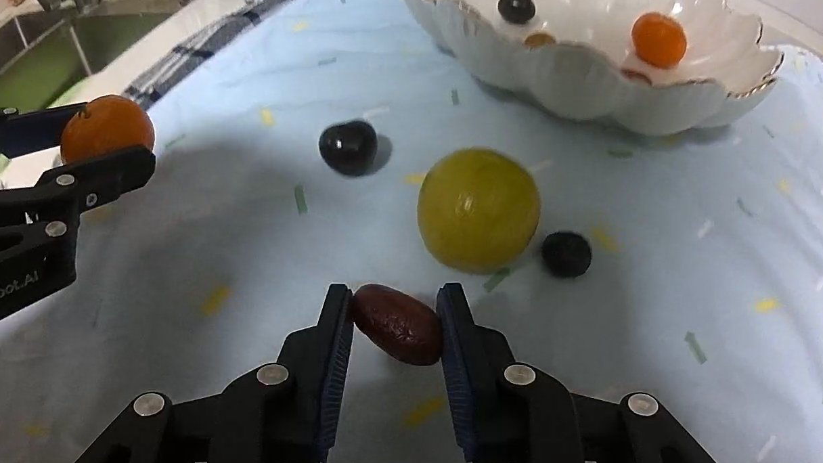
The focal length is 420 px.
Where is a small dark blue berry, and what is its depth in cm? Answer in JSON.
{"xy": [566, 254], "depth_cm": 16.0}
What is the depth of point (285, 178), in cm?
20.4
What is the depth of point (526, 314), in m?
0.152
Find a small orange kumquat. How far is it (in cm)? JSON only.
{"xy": [658, 39], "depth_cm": 24.7}
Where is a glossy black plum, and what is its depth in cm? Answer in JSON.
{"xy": [348, 147], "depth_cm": 19.5}
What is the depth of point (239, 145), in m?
0.220
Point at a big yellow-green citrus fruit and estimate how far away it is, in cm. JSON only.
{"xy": [478, 218], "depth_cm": 14.2}
